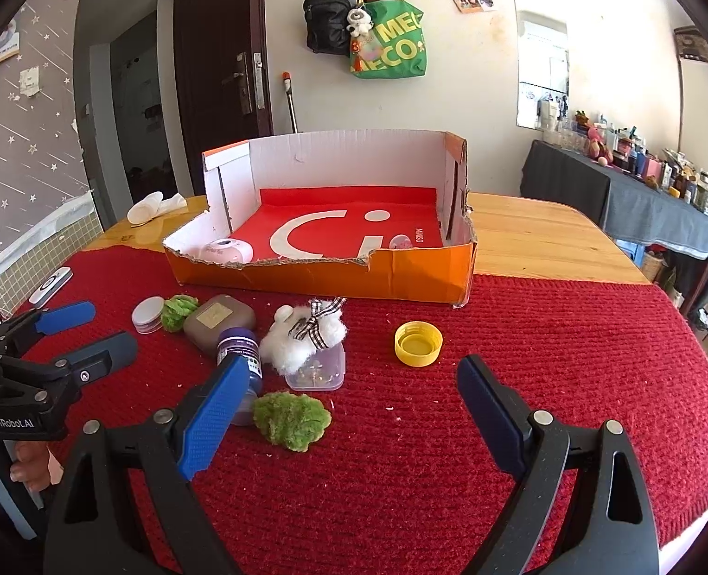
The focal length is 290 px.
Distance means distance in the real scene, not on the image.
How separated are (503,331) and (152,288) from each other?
33.0cm

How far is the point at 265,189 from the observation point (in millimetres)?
389

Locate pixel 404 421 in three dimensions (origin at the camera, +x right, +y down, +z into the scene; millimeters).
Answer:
(27, 72, 140)

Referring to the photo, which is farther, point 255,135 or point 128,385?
point 255,135

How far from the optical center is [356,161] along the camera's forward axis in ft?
1.160

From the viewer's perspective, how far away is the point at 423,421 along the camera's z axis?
0.139 m

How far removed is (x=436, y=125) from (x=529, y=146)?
0.492m

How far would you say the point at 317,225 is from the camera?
0.342 meters

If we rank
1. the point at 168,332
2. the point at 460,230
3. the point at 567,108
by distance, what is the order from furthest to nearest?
the point at 567,108
the point at 460,230
the point at 168,332

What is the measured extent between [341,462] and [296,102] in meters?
1.478

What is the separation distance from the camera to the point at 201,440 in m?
0.066

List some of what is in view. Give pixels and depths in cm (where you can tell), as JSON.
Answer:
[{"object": "box", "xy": [326, 273], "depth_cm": 19.7}, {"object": "bottle", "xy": [240, 354]}]

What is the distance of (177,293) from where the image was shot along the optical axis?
24.3 centimetres

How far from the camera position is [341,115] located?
3.923 ft

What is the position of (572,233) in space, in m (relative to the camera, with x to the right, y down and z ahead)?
(0.320, -0.075, 0.323)

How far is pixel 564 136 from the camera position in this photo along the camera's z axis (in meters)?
0.904

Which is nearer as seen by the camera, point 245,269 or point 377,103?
point 245,269

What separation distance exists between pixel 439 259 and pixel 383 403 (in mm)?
97
